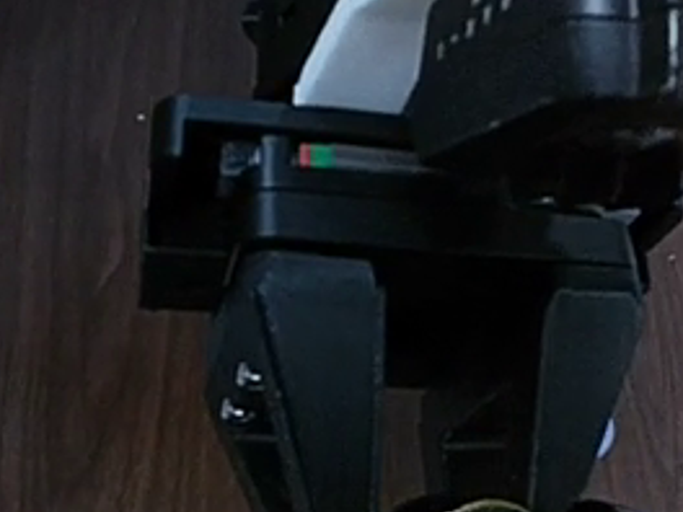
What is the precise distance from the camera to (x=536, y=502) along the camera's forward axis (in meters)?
0.134

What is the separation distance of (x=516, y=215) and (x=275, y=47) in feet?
0.240

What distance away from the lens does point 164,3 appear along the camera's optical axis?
552 millimetres

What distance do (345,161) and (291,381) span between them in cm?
3.7

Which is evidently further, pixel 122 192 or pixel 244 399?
pixel 122 192

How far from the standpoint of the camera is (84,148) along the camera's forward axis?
477mm

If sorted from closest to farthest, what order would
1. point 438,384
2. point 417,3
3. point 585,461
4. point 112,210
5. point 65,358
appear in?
1. point 417,3
2. point 585,461
3. point 438,384
4. point 65,358
5. point 112,210

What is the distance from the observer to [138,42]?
0.528 m

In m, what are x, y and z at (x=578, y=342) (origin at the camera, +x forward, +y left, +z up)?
(0.141, -0.039, -0.014)

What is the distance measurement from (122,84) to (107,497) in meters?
0.248

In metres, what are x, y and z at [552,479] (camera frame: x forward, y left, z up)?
(0.135, -0.034, -0.036)

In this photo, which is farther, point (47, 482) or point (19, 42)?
point (19, 42)

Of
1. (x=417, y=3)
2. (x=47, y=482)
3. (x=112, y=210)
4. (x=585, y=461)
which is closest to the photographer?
(x=417, y=3)

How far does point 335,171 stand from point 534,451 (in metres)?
0.055

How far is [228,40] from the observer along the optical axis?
561mm

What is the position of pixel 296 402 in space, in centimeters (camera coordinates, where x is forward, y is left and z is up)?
(13.0, 0.7, -2.2)

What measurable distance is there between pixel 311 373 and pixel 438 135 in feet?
0.140

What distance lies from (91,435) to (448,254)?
12.33 inches

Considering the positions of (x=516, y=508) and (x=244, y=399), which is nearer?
(x=516, y=508)

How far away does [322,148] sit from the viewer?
0.464 ft

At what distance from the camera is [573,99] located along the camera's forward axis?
0.249 ft

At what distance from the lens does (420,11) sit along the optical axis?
0.390 feet

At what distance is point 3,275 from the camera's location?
42.4cm
